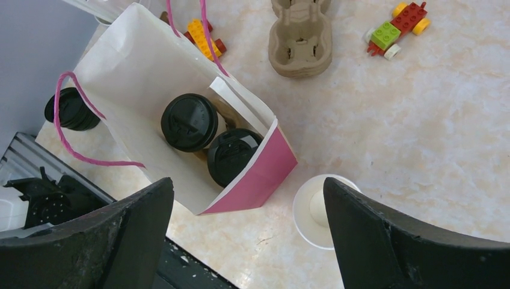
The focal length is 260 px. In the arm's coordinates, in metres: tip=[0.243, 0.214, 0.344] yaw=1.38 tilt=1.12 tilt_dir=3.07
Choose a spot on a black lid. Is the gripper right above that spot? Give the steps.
Black lid: pixel (234, 146)
Spot straight below the gripper: (297, 200)
Offset right in the picture ≈ -0.073 m
Offset up in the picture ≈ 0.071 m
Picture right, in the arm's axes = (cos(yaw), sin(yaw)) = (cos(1.38), sin(1.38)) = (0.190, 0.982)
Picture up, in the arm's axes = (-sin(yaw), cos(yaw)) = (-0.982, 0.190)
Move = offset right · picture right + offset up · picture up = -0.073 · (0.190, 0.982) + 0.071 · (-0.982, 0.190) = (-0.084, -0.058) m
Target = tip + move = (0.243, 0.214) + (-0.084, -0.058) = (0.159, 0.156) m
Distance to move = √((-0.084)² + (-0.058)²) = 0.102 m
Lined up (within 0.02 m)? 0.102 ≥ 0.02, so no
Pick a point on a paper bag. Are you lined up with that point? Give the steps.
Paper bag: pixel (144, 66)
Spot straight below the gripper: (297, 200)
Offset right in the picture ≈ -0.172 m
Offset up in the picture ≈ 0.163 m
Picture right, in the arm's axes = (cos(yaw), sin(yaw)) = (cos(1.38), sin(1.38)) = (0.190, 0.982)
Picture up, in the arm's axes = (-sin(yaw), cos(yaw)) = (-0.982, 0.190)
Move = offset right · picture right + offset up · picture up = -0.172 · (0.190, 0.982) + 0.163 · (-0.982, 0.190) = (-0.193, -0.138) m
Target = tip + move = (0.243, 0.214) + (-0.193, -0.138) = (0.050, 0.076) m
Distance to move = √((-0.193)² + (-0.138)²) = 0.237 m
Lined up (within 0.02 m)? 0.237 ≥ 0.02, so no
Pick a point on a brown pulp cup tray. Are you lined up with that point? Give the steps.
Brown pulp cup tray: pixel (300, 34)
Spot straight below the gripper: (297, 200)
Offset right in the picture ≈ 0.021 m
Offset up in the picture ≈ 0.291 m
Picture right, in the arm's axes = (cos(yaw), sin(yaw)) = (cos(1.38), sin(1.38)) = (0.190, 0.982)
Picture up, in the arm's axes = (-sin(yaw), cos(yaw)) = (-0.982, 0.190)
Move = offset right · picture right + offset up · picture up = 0.021 · (0.190, 0.982) + 0.291 · (-0.982, 0.190) = (-0.282, 0.076) m
Target = tip + move = (0.243, 0.214) + (-0.282, 0.076) = (-0.039, 0.290) m
Distance to move = √((-0.282)² + 0.076²) = 0.292 m
Lined up (within 0.02 m)? 0.292 ≥ 0.02, so no
